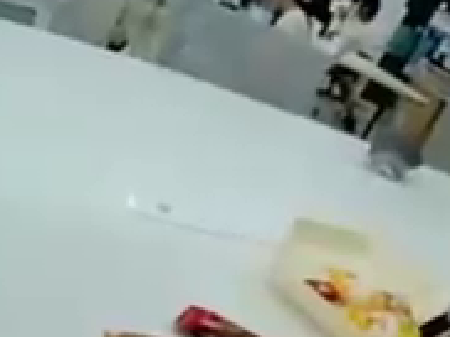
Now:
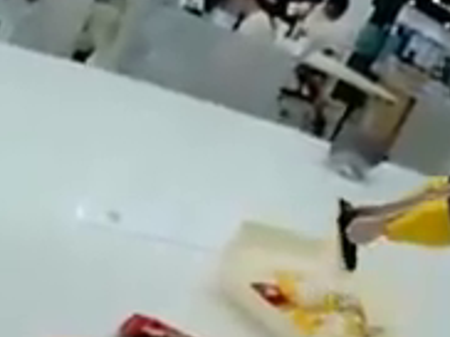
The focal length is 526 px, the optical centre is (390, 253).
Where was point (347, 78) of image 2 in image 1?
[378, 78]
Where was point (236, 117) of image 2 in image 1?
[277, 114]
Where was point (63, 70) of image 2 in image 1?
[102, 60]
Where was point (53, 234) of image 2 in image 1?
[105, 222]
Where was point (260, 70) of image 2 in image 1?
[295, 68]
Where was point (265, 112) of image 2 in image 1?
[301, 109]
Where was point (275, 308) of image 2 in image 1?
[330, 304]
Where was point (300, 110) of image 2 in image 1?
[331, 108]
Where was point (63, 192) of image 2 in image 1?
[113, 181]
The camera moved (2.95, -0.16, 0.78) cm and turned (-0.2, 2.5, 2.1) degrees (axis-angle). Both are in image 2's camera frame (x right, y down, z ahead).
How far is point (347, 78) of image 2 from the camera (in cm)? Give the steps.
Same point in image 1: (378, 78)
Lens distortion: too large to triangulate
Depth ≈ 327.5 cm
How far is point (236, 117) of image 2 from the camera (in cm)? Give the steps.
Same point in image 1: (277, 114)
Lens distortion: too large to triangulate
Depth ≈ 104.8 cm
